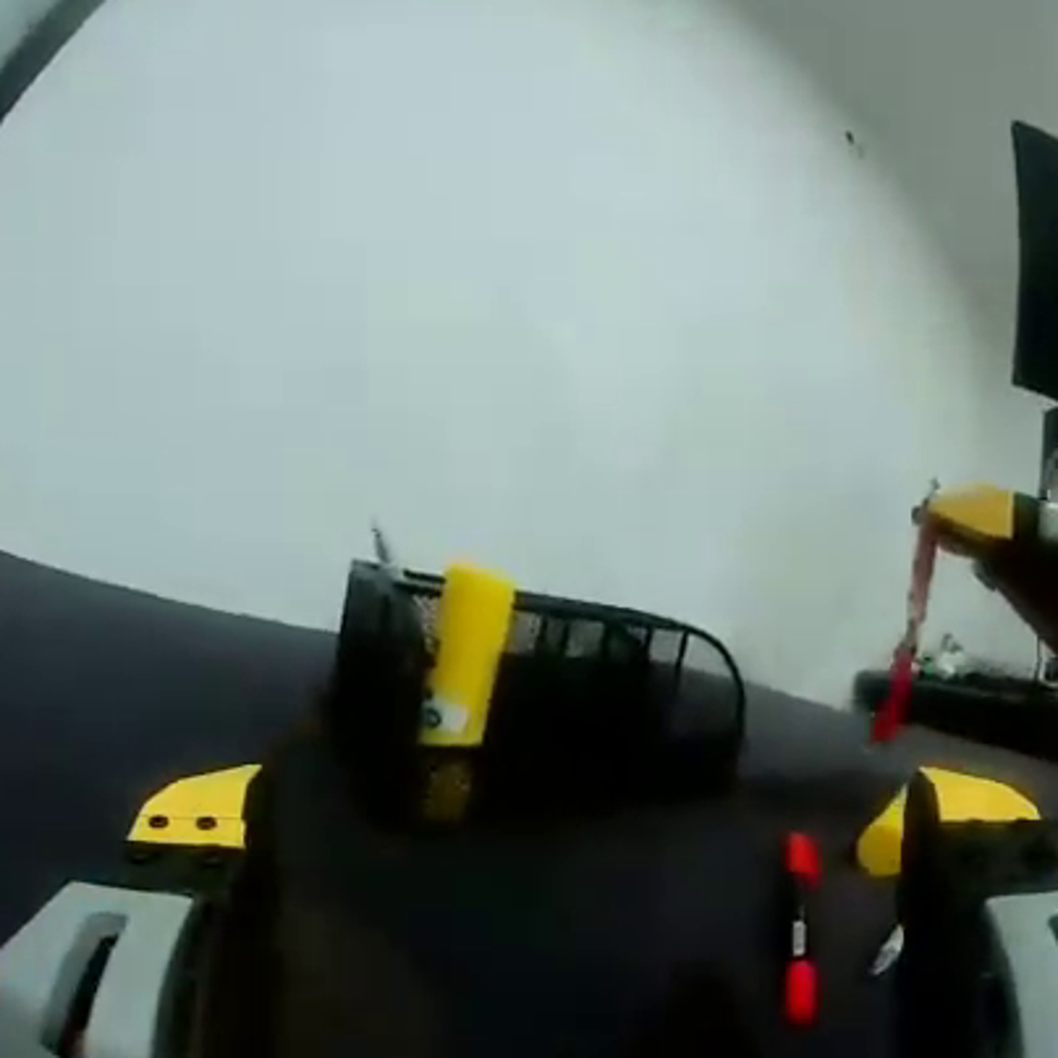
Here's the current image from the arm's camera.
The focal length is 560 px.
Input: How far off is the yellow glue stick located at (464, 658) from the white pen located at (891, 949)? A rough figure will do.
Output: Estimated: 20 centimetres.
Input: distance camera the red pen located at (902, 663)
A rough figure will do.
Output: Roughly 24 centimetres.
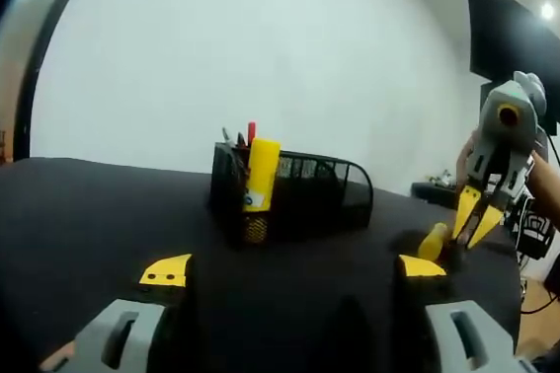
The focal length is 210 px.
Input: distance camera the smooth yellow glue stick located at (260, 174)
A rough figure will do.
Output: Roughly 21 centimetres.
